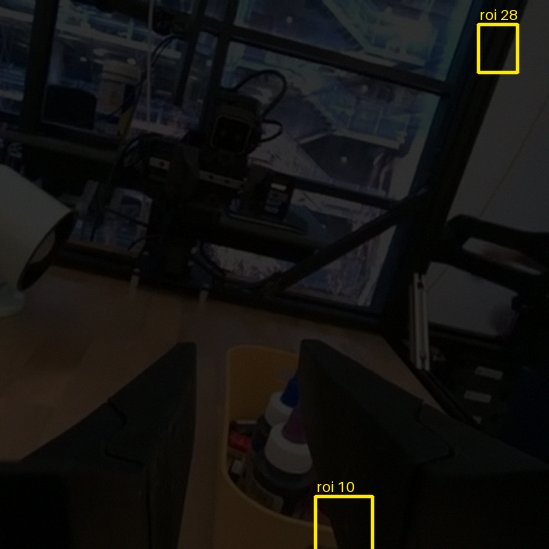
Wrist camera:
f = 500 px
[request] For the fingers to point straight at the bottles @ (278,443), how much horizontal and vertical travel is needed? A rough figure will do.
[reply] 3cm right and 12cm down, roughly.
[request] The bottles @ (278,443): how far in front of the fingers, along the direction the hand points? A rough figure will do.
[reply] About 13cm.
